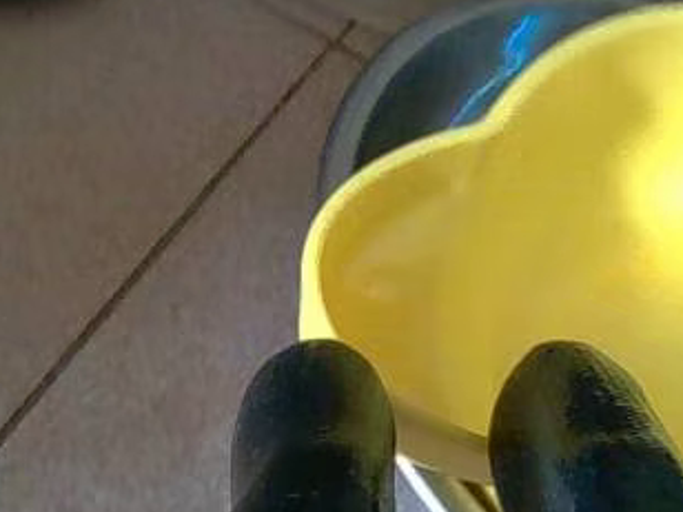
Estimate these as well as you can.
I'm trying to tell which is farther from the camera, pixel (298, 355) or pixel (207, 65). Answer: pixel (207, 65)
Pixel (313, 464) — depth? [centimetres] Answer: 7.4
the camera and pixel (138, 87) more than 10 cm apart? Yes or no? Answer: yes
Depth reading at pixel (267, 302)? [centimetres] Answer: 17.7
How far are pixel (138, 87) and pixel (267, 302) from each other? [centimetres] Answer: 6.0
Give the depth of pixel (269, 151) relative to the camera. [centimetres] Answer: 20.1
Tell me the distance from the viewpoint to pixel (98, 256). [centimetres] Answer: 17.5
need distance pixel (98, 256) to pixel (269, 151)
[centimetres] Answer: 4.6
